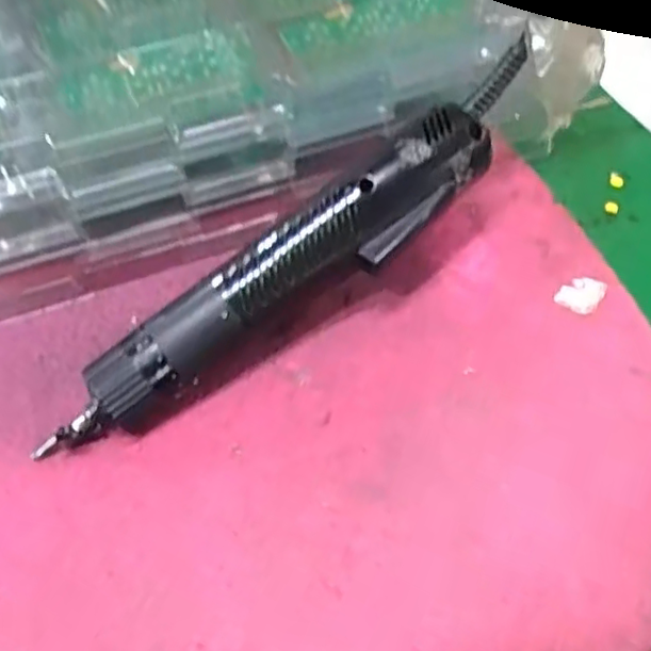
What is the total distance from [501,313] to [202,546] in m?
0.16

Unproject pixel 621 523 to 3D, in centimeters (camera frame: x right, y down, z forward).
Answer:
(10.7, 7.2, 25.1)

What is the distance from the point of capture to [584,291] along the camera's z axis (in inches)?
12.38

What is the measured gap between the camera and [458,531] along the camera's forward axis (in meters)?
0.25

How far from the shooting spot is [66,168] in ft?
0.95

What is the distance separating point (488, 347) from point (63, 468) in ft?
0.60

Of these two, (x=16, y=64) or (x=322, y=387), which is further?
(x=16, y=64)

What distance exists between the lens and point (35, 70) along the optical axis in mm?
340

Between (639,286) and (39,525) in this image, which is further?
(639,286)

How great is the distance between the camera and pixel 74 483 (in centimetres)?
27.6

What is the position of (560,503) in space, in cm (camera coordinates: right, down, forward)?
(8.7, 6.6, 25.7)

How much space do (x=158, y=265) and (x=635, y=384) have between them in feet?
0.72

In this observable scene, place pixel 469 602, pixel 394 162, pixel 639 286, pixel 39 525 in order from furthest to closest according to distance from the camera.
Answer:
pixel 639 286, pixel 394 162, pixel 39 525, pixel 469 602

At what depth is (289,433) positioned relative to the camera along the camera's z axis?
11.11 inches

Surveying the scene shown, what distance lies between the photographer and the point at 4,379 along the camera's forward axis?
30.4 cm

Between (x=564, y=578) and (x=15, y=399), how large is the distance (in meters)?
0.23

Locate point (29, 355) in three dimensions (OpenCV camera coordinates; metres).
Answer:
(-0.131, 0.013, 0.311)

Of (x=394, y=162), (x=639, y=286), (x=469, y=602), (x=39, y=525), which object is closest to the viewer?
(x=469, y=602)

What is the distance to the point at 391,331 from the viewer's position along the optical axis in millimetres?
306

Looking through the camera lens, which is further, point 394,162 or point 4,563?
point 394,162

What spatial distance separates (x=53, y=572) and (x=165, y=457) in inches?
2.23

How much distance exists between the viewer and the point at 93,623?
0.789 ft

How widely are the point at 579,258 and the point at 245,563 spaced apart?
0.661 ft
